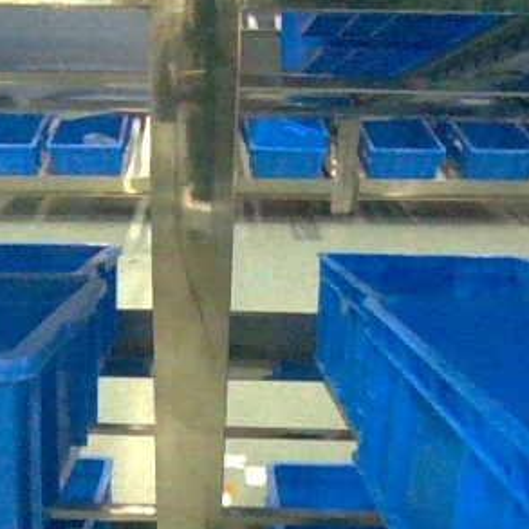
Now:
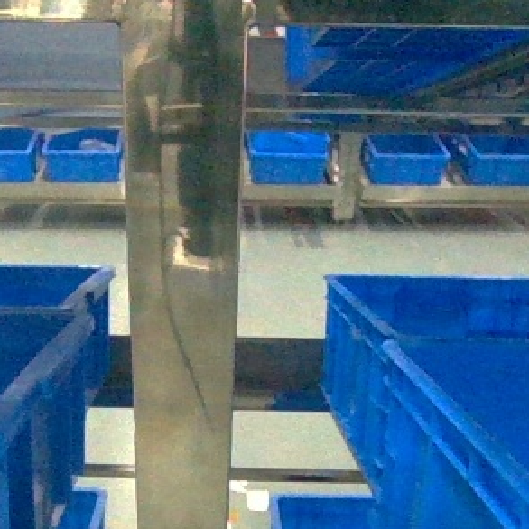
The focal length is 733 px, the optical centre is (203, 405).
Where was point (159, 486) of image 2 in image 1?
[172, 377]
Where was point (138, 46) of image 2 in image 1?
[161, 25]
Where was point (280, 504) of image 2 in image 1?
[277, 471]
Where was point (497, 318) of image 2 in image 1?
[478, 293]
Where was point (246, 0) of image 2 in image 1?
out of view
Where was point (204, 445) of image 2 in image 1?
[208, 341]
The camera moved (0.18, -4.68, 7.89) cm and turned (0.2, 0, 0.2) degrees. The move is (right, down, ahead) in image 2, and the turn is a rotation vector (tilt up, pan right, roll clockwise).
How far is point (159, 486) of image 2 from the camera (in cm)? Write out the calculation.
Same point in image 1: (172, 377)
Lens distortion: small
With the camera's turn undone = (172, 377) rotated by (-0.2, 0, -0.2) degrees = (172, 380)
Shift in y = 380 - 486 = -106 px
Pixels from centre = 380 - 405 = -25 px
Depth = (focal length · move down - pixels from centre · move ahead) / shift = (733 · (-4.68) - (-25) · 7.89) / (-106) = (-3430.44 - (-197.25)) / (-106) = -3233.19 / (-106) = 30.5 cm
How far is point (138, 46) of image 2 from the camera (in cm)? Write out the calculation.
Same point in image 1: (161, 25)
Lens distortion: small
With the camera's turn undone = (161, 25) rotated by (-0.2, 0, -0.2) degrees = (160, 28)
Shift in x = 160 - 138 = 22 px
Pixels from centre = 160 - 203 = -43 px
Depth = (focal length · move right - pixels from centre · move ahead) / shift = (733 · 0.18 - (-43) · 7.89) / 22 = (131.94 - (-339.27)) / 22 = 471.21 / 22 = 21.4 cm
